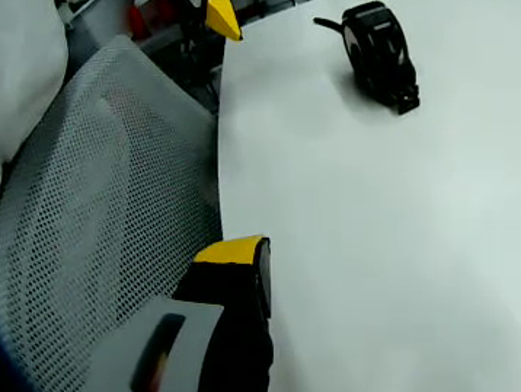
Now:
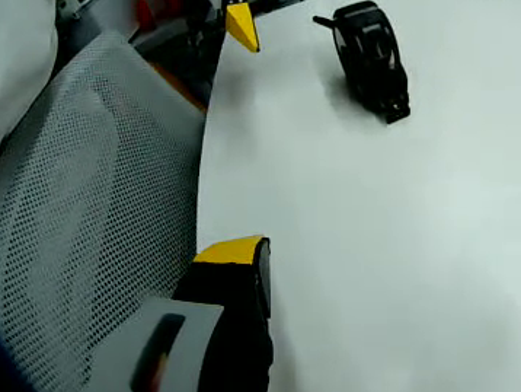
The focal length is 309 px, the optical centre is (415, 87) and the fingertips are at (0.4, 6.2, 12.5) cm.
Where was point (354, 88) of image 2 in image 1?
[364, 82]
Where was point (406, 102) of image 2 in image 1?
[415, 94]
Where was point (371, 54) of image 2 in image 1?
[382, 50]
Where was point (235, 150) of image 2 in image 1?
[251, 148]
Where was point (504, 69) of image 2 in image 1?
[503, 62]
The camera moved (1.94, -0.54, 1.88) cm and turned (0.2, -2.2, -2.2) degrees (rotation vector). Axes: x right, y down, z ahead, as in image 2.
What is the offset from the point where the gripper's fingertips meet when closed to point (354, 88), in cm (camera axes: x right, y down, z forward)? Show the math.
Match in image 1: (364, 82)
Lens distortion: small
Without the rotation = (364, 82) rotated by (-0.2, 2.2, 2.2) degrees = (376, 81)
Parallax in x = 376 - 354 = 22 px
Pixels from centre = 376 - 415 = -39 px
Depth = (focal length · move right - pixels from centre · move ahead) / parallax = (309 · 1.94 - (-39) · 1.88) / 22 = (599.46 - (-73.32)) / 22 = 672.78 / 22 = 30.6 cm
Right of the camera = (x - centre x) · depth / focal length = (354 - 415) · 30.6 / 309 = -6.0 cm
Down from the camera = (y - centre y) · depth / focal length = (88 - 87) · 30.6 / 309 = 0.1 cm
From the fingertips = (right, down, depth) - fingertips = (-6.0, 0.1, 30.6) - (0.4, 6.2, 12.5) = (-6.4, -6.1, 18.1) cm
Between the fingers? no
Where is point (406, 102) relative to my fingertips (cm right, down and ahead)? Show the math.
Match in image 1: (415, 94)
Lens distortion: small
Without the rotation = (415, 94) rotated by (-0.2, 2.2, 2.2) degrees = (427, 95)
Parallax in x = 427 - 406 = 21 px
Pixels from centre = 427 - 415 = 12 px
Depth = (focal length · move right - pixels from centre · move ahead) / parallax = (309 · 1.94 - 12 · 1.88) / 21 = (599.46 - 22.56) / 21 = 576.9 / 21 = 27.5 cm
Right of the camera = (x - centre x) · depth / focal length = (406 - 415) · 27.5 / 309 = -0.8 cm
Down from the camera = (y - centre y) · depth / focal length = (102 - 87) · 27.5 / 309 = 1.3 cm
From the fingertips = (right, down, depth) - fingertips = (-0.8, 1.3, 27.5) - (0.4, 6.2, 12.5) = (-1.2, -4.9, 15.0) cm
Between the fingers? no
